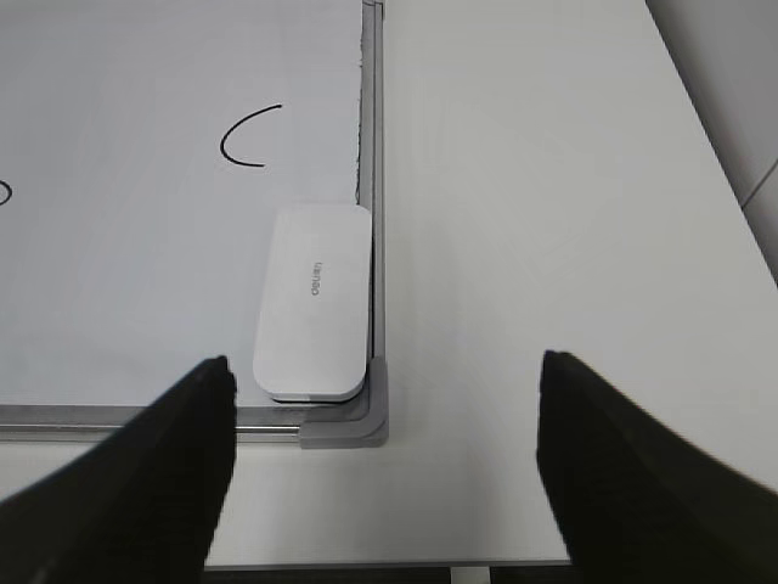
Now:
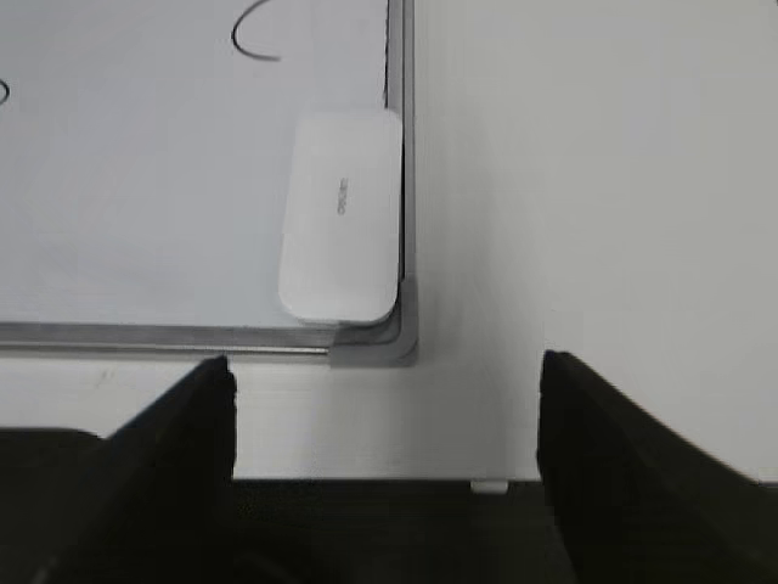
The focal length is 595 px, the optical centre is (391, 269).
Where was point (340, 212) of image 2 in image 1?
[314, 293]
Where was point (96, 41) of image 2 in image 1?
[94, 152]
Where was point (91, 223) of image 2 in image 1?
[74, 310]
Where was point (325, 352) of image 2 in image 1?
[296, 429]
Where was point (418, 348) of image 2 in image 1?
[388, 426]
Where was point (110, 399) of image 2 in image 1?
hidden
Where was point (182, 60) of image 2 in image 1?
[173, 167]
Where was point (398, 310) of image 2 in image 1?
[367, 388]
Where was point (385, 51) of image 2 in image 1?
[358, 159]
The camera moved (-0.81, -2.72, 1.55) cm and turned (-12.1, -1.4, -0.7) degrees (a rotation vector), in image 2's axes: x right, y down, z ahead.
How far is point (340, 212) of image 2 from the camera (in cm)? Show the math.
Same point in image 1: (314, 293)
Lens distortion: small
Corrected for the turn = (314, 293) rotated by (12.1, 1.4, 0.7) degrees = (328, 166)
Disparity in y = 166 - 212 = -46 px
Pixels from centre = 166 - 269 = -103 px
Depth = (focal length · move down - pixels from centre · move ahead) / disparity = (595 · (-2.72) - (-103) · 1.55) / (-46) = (-1618.4 - (-159.65)) / (-46) = -1458.75 / (-46) = 31.7 cm
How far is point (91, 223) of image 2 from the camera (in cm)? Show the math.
Same point in image 1: (74, 310)
Lens distortion: small
Corrected for the turn = (74, 310) rotated by (12.1, 1.4, 0.7) degrees = (90, 180)
Disparity in y = 180 - 223 = -43 px
Pixels from centre = 180 - 269 = -89 px
Depth = (focal length · move down - pixels from centre · move ahead) / disparity = (595 · (-2.72) - (-89) · 1.55) / (-43) = (-1618.4 - (-137.95)) / (-43) = -1480.45 / (-43) = 34.4 cm
